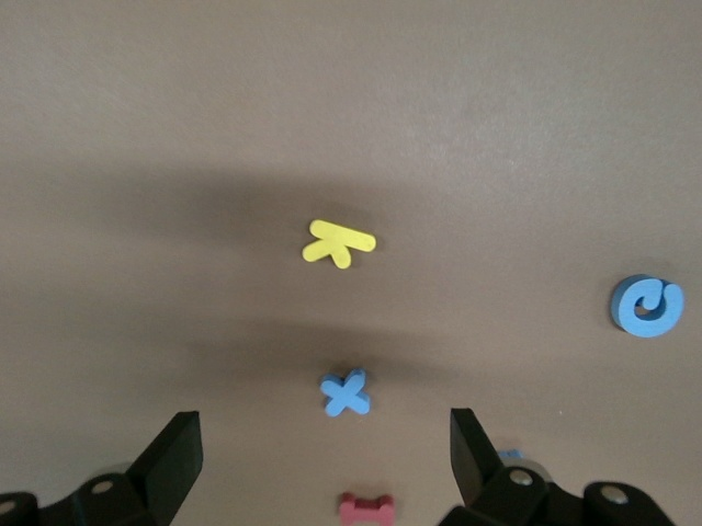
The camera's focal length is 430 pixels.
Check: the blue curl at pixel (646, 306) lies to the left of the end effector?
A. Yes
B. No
B
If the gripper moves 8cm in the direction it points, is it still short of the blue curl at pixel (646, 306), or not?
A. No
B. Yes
A
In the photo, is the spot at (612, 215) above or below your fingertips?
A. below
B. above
B
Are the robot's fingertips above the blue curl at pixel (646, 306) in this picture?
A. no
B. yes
A
